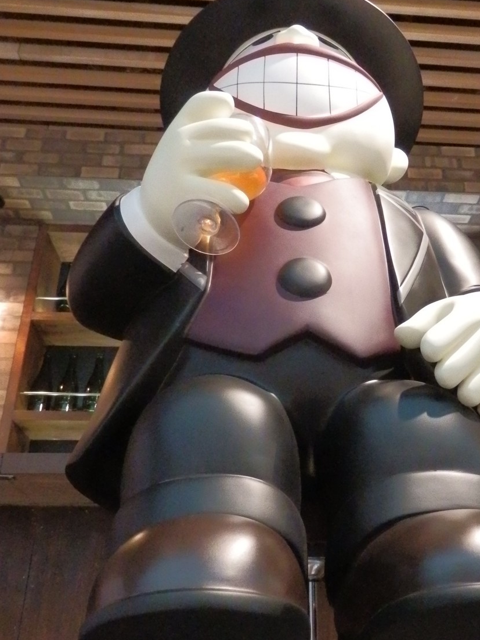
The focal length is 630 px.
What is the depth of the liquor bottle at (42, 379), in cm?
257.4
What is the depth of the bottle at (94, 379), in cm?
257.4
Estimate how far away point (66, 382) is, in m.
2.53
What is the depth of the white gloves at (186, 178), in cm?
76.9
